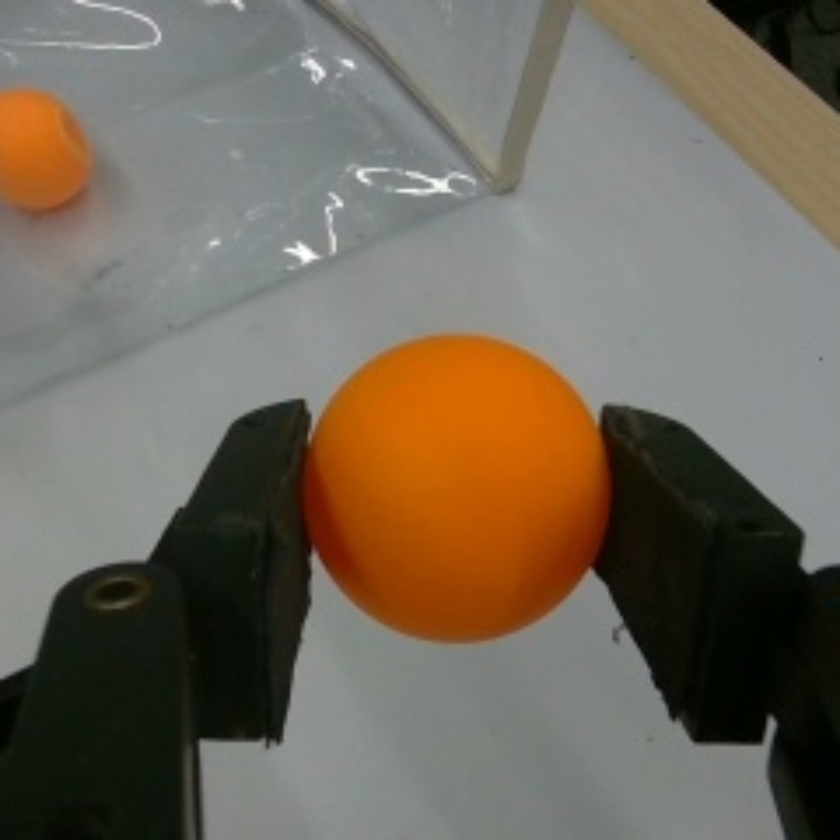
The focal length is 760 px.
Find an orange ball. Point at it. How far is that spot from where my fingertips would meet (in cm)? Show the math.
Where the fingertips would meet: pixel (450, 463), depth ≈ 11.2 cm
Orange ball: pixel (456, 463), depth ≈ 8.5 cm
Forward = object depth − fingertip depth = 8.5 − 11.2 = -2.7 cm
Right of the fingertips ≈ -0.1 cm
Down from the fingertips ≈ -0.2 cm
Distance = √(forward² + right² + down²) = √((-2.7)² + (-0.1)² + (-0.2)²) = 2.7 cm
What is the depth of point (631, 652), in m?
0.231
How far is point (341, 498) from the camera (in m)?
0.089
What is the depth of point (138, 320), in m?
0.266
